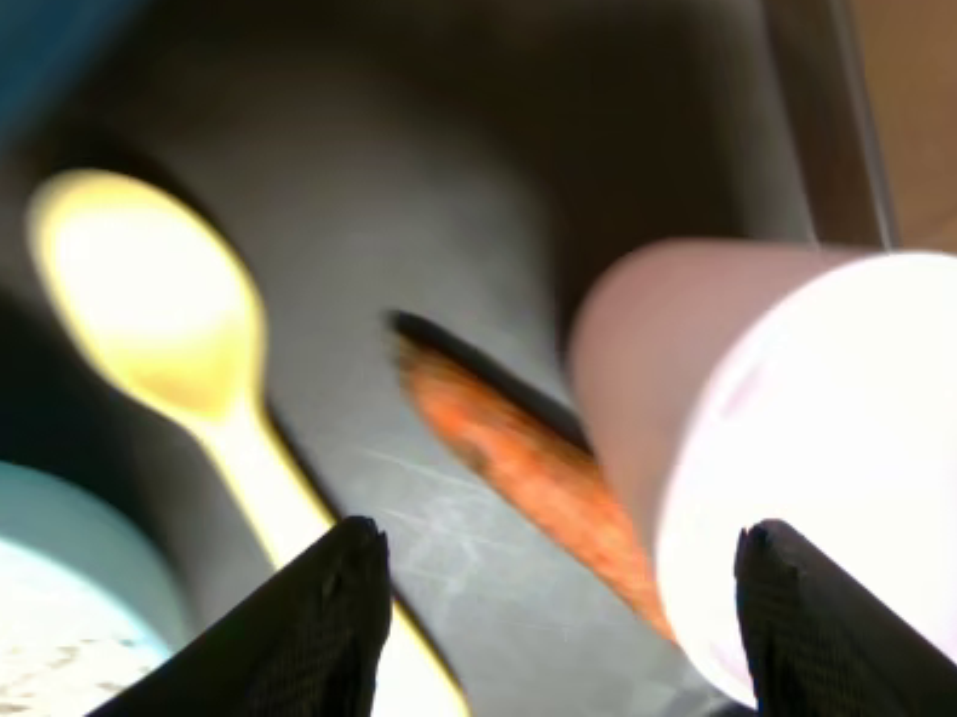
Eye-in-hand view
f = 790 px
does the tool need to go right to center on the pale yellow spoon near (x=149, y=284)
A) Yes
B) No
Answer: B) No
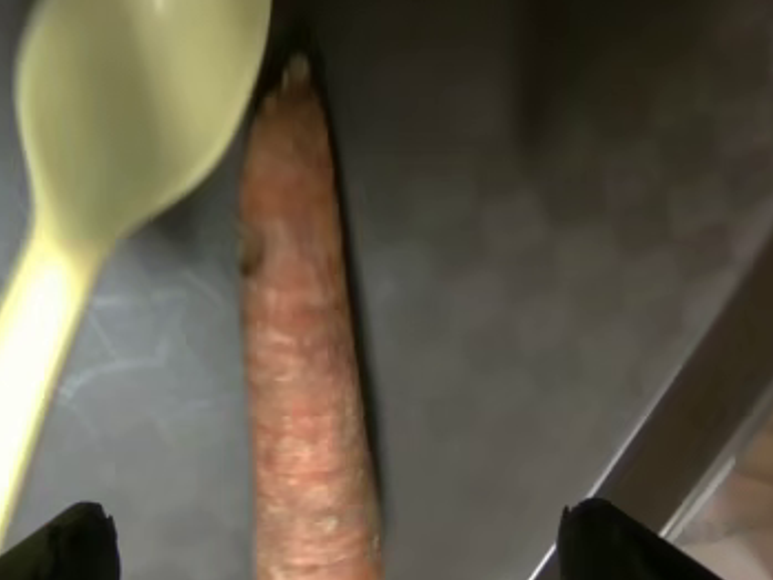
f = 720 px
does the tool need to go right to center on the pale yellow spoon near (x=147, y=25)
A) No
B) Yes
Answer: A) No
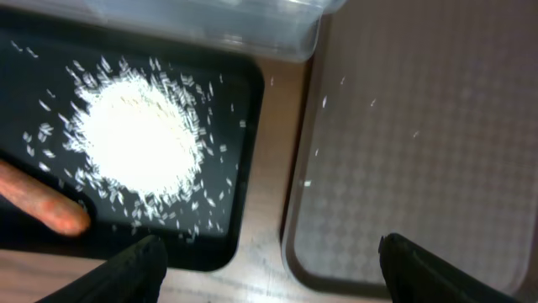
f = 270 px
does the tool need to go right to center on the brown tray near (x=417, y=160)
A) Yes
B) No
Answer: A) Yes
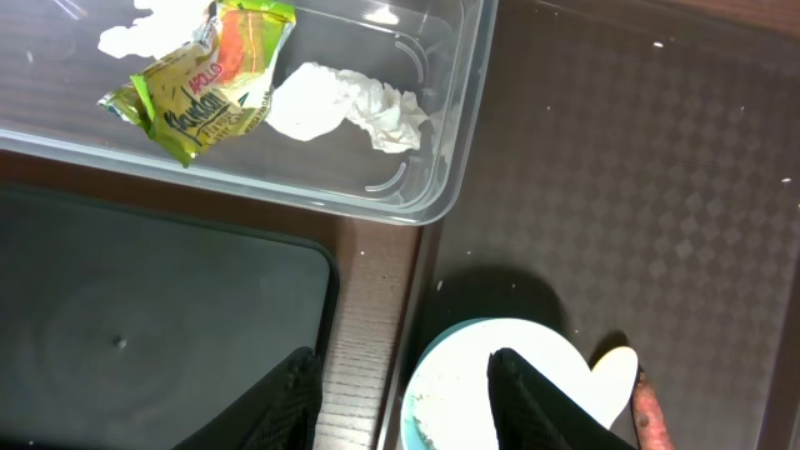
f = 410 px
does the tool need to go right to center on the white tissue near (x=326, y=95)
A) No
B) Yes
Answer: A) No
